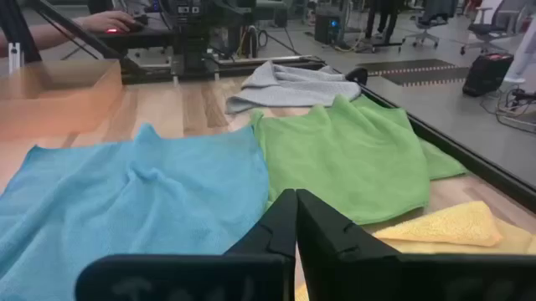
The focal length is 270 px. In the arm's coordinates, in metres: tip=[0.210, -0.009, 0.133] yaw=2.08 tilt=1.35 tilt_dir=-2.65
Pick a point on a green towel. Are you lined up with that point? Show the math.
Green towel: pixel (345, 151)
Spot straight below the gripper: below the picture
Offset right in the picture ≈ 0.115 m
Offset up in the picture ≈ 0.278 m
Picture right, in the arm's axes = (cos(yaw), sin(yaw)) = (cos(2.08), sin(2.08)) = (-0.487, 0.873)
Picture up, in the arm's axes = (-sin(yaw), cos(yaw)) = (-0.873, -0.487)
Move = offset right × picture right + offset up × picture up = 0.115 × (-0.487, 0.873) + 0.278 × (-0.873, -0.487) = (-0.299, -0.035) m
New position = tip + move = (0.210, -0.009) + (-0.299, -0.035) = (-0.089, -0.044) m
Distance to move = √((-0.299)² + (-0.035)²) = 0.301 m
Lined up (within 0.02 m)? 0.301 ≥ 0.02, so no
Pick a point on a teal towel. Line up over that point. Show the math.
Teal towel: pixel (152, 195)
Spot straight below the gripper: below the picture
Offset right in the picture ≈ -0.151 m
Offset up in the picture ≈ 0.176 m
Picture right, in the arm's axes = (cos(yaw), sin(yaw)) = (cos(2.08), sin(2.08)) = (-0.487, 0.873)
Picture up, in the arm's axes = (-sin(yaw), cos(yaw)) = (-0.873, -0.487)
Move = offset right × picture right + offset up × picture up = -0.151 × (-0.487, 0.873) + 0.176 × (-0.873, -0.487) = (-0.080, -0.218) m
New position = tip + move = (0.210, -0.009) + (-0.080, -0.218) = (0.130, -0.227) m
Distance to move = √((-0.080)² + (-0.218)²) = 0.232 m
Lined up before moving (within 0.02 m)? 0.232 ≥ 0.02, so no
